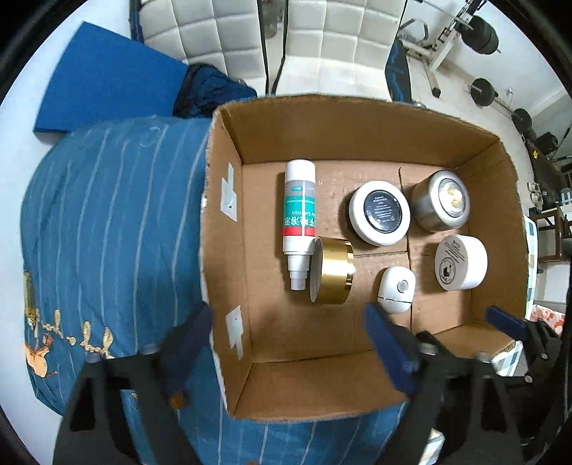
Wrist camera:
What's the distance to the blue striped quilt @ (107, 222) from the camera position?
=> 0.226 meters
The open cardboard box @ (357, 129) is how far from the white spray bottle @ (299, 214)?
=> 0.105 meters
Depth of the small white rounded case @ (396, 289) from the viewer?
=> 0.211 meters
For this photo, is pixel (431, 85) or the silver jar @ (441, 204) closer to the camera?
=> The silver jar @ (441, 204)
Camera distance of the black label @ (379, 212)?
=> 0.212 meters
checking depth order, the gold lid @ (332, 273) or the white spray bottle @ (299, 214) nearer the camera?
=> The gold lid
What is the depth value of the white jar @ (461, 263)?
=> 0.175 meters
